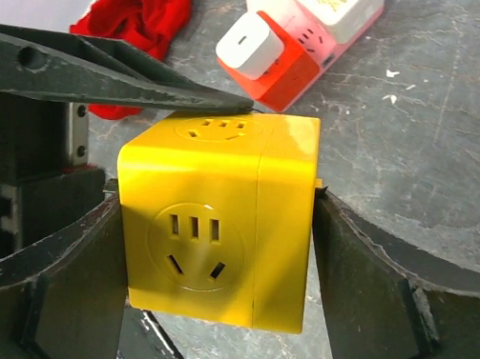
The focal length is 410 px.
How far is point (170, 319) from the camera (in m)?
0.445
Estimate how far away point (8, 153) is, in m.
0.161
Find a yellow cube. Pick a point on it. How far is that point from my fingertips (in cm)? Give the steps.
Where the fingertips would meet: at (224, 198), depth ≈ 15.0 cm
Yellow cube: at (218, 171), depth ≈ 11.7 cm
Forward = object depth - fingertip depth = 11.7 - 15.0 = -3.3 cm
Right of the fingertips ≈ -0.1 cm
Down from the fingertips ≈ -1.1 cm
Distance = sqrt(forward^2 + right^2 + down^2) = sqrt((-3.3)^2 + (-0.1)^2 + (-1.1)^2) = 3.5 cm
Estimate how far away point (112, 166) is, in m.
0.555
